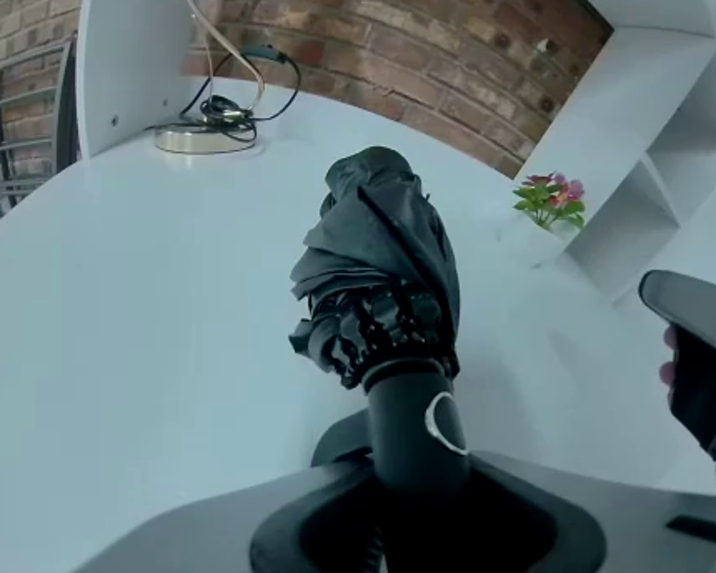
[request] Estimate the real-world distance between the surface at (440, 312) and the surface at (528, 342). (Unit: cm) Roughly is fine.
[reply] Approx. 20 cm.
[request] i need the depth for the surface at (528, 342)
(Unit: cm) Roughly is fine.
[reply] Approx. 22 cm.
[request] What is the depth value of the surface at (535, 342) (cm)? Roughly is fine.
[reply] Approx. 23 cm.
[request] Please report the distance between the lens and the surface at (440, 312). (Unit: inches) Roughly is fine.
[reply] Approx. 4 in.
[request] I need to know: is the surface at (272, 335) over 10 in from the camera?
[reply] Nope.
